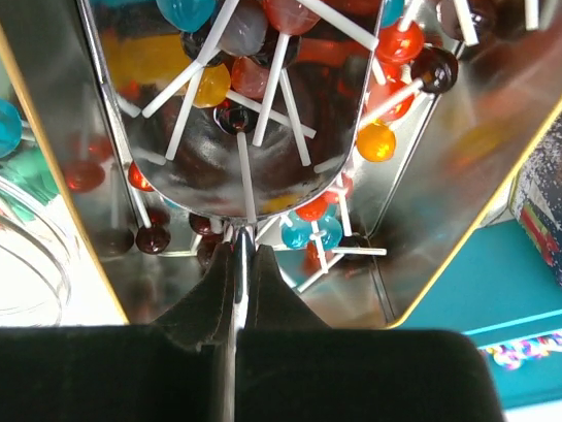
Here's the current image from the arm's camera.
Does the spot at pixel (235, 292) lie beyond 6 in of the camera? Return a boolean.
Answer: false
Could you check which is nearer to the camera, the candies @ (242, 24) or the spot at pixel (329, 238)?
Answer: the candies @ (242, 24)
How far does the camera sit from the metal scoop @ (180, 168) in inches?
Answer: about 4.7 in
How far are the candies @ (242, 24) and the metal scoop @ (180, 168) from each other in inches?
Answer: about 1.8 in
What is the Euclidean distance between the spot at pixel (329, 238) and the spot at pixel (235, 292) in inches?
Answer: about 3.7 in
